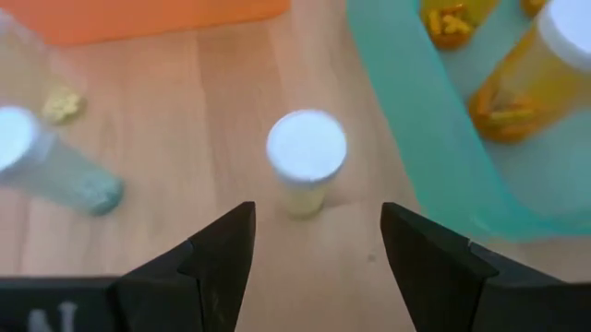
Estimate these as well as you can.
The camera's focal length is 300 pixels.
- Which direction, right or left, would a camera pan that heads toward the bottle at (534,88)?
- right
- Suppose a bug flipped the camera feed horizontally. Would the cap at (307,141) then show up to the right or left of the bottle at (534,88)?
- right
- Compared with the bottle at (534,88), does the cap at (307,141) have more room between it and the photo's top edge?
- yes
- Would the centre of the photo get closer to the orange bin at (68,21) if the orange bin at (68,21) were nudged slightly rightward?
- yes
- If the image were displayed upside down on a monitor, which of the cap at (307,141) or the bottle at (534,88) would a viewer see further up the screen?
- the cap
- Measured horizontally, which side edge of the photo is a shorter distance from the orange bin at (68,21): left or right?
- left
